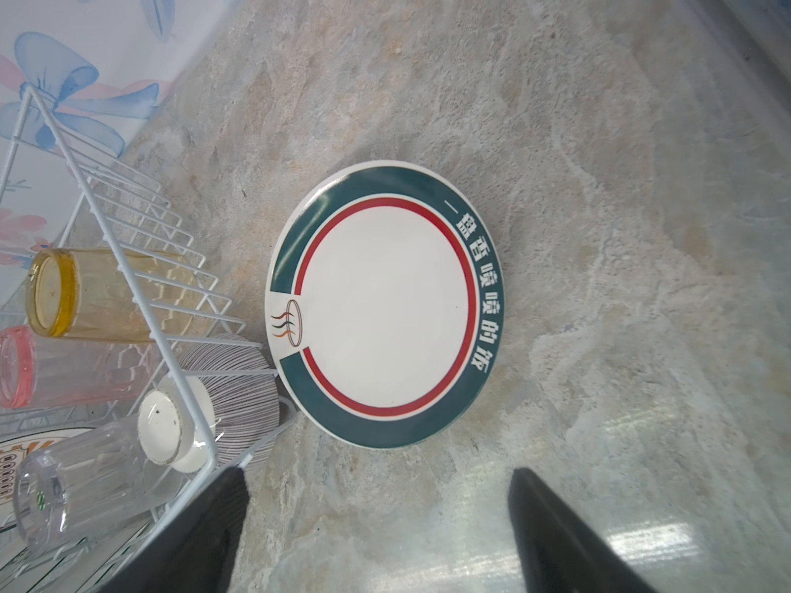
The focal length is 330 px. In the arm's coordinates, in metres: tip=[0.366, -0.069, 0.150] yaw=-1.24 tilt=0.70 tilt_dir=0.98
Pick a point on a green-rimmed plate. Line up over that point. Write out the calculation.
Green-rimmed plate: at (384, 297)
Going straight down, the gripper lands at: (462, 400)
Error right in the picture ≈ -0.055 m
Error up in the picture ≈ 0.059 m
Picture right, in the arm's axes = (cos(yaw), sin(yaw)) = (cos(-1.24), sin(-1.24)) = (0.325, -0.946)
Picture up, in the arm's axes = (-sin(yaw), cos(yaw)) = (0.946, 0.325)
Move = error right × picture right + error up × picture up = -0.055 × (0.325, -0.946) + 0.059 × (0.946, 0.325) = (0.038, 0.071) m
Goal = tip + move = (0.366, -0.069) + (0.038, 0.071) = (0.404, 0.002) m
Distance to move = √(0.038² + 0.071²) = 0.081 m
Lined up before the move (within 0.02 m)? 0.081 ≥ 0.02, so no
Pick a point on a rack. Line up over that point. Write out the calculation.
Rack: at (160, 239)
Going straight down, the gripper lands at: (462, 400)
Error right in the picture ≈ -0.327 m
Error up in the picture ≈ 0.128 m
Picture right, in the arm's axes = (cos(yaw), sin(yaw)) = (cos(-1.24), sin(-1.24)) = (0.325, -0.946)
Picture up, in the arm's axes = (-sin(yaw), cos(yaw)) = (0.946, 0.325)
Move = error right × picture right + error up × picture up = -0.327 × (0.325, -0.946) + 0.128 × (0.946, 0.325) = (0.015, 0.351) m
Goal = tip + move = (0.366, -0.069) + (0.015, 0.351) = (0.381, 0.282) m
Distance to move = √(0.015² + 0.351²) = 0.351 m
Lined up before the move (within 0.02 m)? 0.351 ≥ 0.02, so no
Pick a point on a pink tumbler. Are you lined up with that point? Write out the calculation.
Pink tumbler: at (48, 371)
Going straight down, the gripper lands at: (462, 400)
Error right in the picture ≈ -0.316 m
Error up in the picture ≈ 0.006 m
Picture right, in the arm's axes = (cos(yaw), sin(yaw)) = (cos(-1.24), sin(-1.24)) = (0.325, -0.946)
Picture up, in the arm's axes = (-sin(yaw), cos(yaw)) = (0.946, 0.325)
Move = error right × picture right + error up × picture up = -0.316 × (0.325, -0.946) + 0.006 × (0.946, 0.325) = (-0.097, 0.301) m
Goal = tip + move = (0.366, -0.069) + (-0.097, 0.301) = (0.269, 0.232) m
Distance to move = √((-0.097)² + 0.301²) = 0.316 m
Lined up (within 0.02 m)? 0.316 ≥ 0.02, so no
